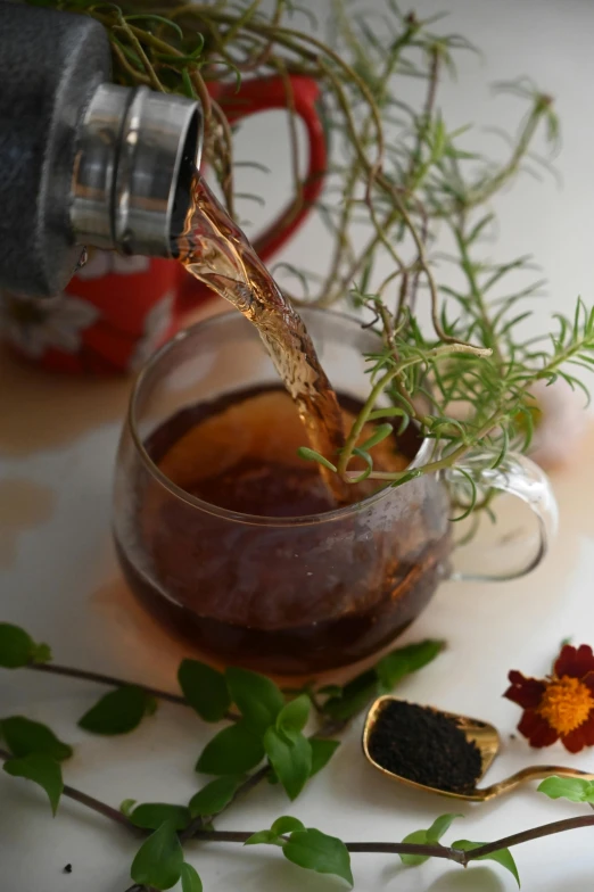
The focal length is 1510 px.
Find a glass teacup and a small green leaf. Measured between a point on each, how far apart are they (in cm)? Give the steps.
Glass teacup: at (274, 553), depth ≈ 39.5 cm
Small green leaf: at (118, 711), depth ≈ 42.0 cm
Gap across the image ≈ 6.3 cm
Depth gap = 42.0 - 39.5 = 2.5 cm
Distance = √(gap across the image² + depth gap²) = √(6.3² + 2.5²) = 6.8 cm
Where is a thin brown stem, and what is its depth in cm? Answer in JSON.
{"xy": [115, 684], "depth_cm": 42.9}
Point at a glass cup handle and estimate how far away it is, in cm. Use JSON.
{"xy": [516, 486], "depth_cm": 41.3}
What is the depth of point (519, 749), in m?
0.42
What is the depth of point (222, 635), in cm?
41.0
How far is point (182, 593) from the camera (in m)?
0.41
